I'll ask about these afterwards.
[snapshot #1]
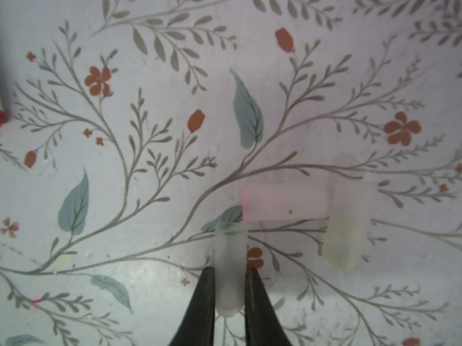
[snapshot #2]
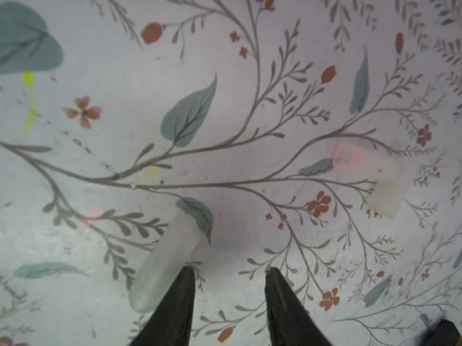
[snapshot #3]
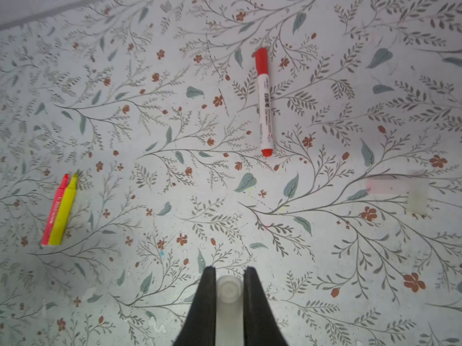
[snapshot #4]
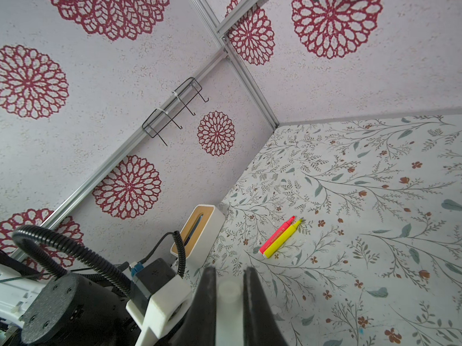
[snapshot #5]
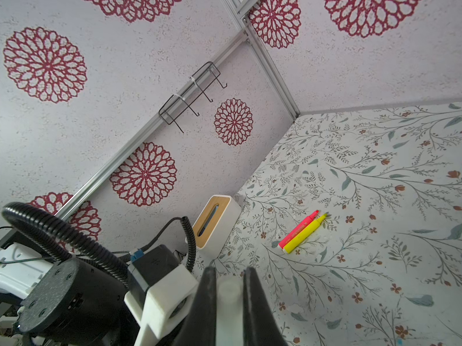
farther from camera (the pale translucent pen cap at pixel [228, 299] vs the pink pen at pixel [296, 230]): the pink pen
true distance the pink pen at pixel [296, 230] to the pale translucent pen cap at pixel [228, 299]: 39.7 centimeters
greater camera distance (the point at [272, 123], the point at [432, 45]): the point at [272, 123]
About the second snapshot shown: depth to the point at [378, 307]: 16.7 centimeters
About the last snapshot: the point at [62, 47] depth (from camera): 50.3 centimeters
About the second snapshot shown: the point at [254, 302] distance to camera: 12.2 centimeters
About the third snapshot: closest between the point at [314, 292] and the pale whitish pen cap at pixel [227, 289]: the pale whitish pen cap at pixel [227, 289]
